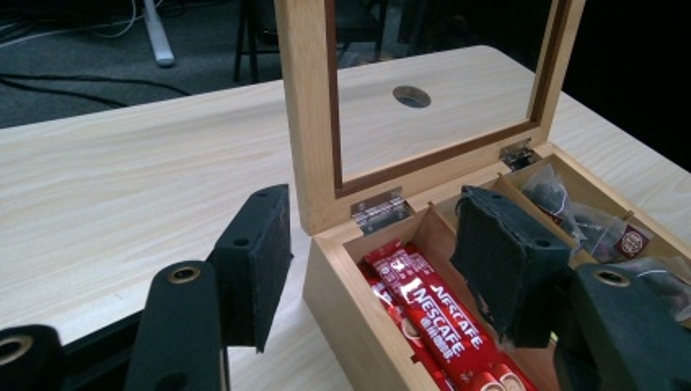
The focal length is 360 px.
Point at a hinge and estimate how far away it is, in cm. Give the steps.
Position in the image: (380, 210)
Opposite edges: (373, 197), (386, 226)
Apparent size = √((386 − 373)² + (226 − 197)²) = 32 px
Actual size ≈ 1.9 cm
Depth = focal length × actual size / apparent size = 360 × 1.9 / 32 = 21.4 cm
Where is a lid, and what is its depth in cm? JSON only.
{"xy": [372, 149], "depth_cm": 20.9}
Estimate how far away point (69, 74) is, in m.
1.34
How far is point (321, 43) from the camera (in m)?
0.15
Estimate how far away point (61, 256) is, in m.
0.24
